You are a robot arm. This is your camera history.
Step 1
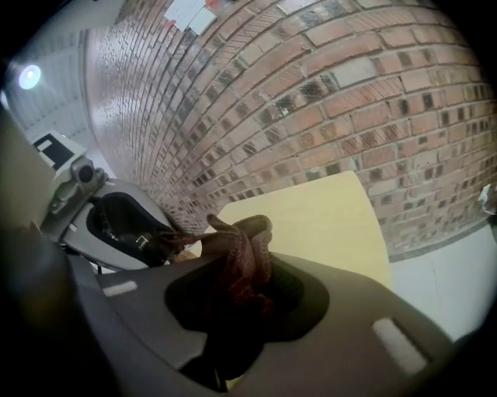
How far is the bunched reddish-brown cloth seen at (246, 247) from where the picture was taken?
0.081 metres
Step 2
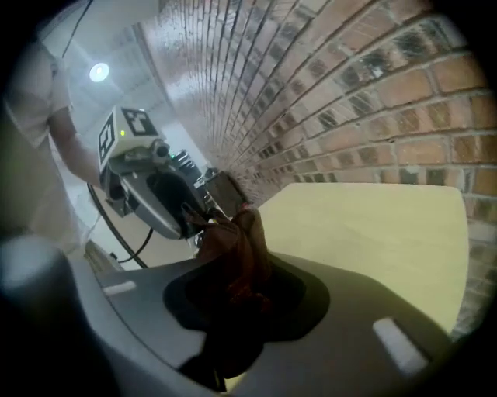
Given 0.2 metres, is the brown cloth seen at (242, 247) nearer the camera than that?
yep
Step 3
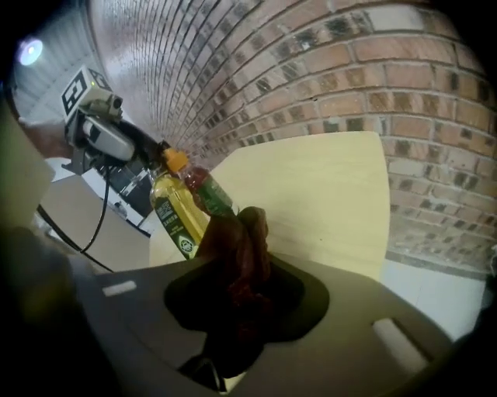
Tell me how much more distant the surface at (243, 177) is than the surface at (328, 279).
0.251 metres
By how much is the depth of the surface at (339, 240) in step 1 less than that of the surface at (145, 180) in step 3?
2.833 metres
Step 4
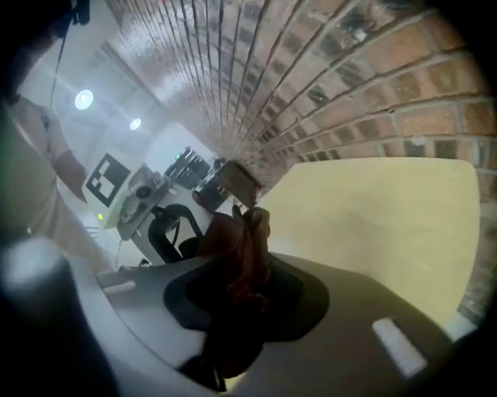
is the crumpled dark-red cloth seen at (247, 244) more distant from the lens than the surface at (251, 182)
nope
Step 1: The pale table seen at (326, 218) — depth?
0.232 metres
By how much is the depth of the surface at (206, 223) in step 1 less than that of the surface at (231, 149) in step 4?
0.440 metres
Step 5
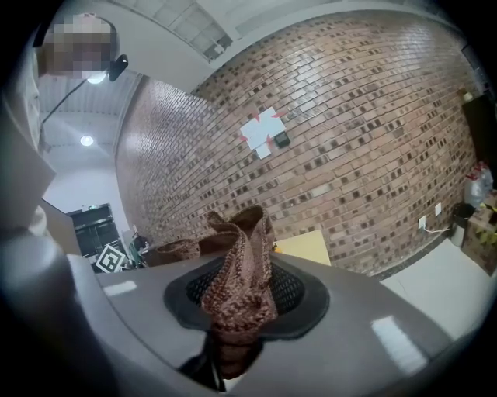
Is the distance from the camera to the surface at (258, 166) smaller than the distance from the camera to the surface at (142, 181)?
yep
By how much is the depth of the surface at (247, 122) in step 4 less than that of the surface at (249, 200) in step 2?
1.332 metres
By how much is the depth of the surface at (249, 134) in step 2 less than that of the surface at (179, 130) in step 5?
0.549 metres
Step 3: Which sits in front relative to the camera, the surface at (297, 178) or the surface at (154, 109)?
the surface at (297, 178)
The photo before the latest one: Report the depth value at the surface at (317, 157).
0.396 metres
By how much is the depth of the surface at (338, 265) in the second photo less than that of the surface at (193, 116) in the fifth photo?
0.918 metres
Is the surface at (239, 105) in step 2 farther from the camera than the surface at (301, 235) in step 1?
yep
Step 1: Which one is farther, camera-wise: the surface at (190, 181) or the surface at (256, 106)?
the surface at (190, 181)
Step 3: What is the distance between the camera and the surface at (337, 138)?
0.248 metres
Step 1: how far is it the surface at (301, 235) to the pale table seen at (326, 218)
0.070 metres
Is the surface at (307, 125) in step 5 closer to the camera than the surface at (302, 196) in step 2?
nope
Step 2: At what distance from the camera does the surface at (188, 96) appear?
1.121 metres
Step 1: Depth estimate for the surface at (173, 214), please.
1.438 metres
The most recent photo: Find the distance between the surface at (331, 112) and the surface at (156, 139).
2.211 metres
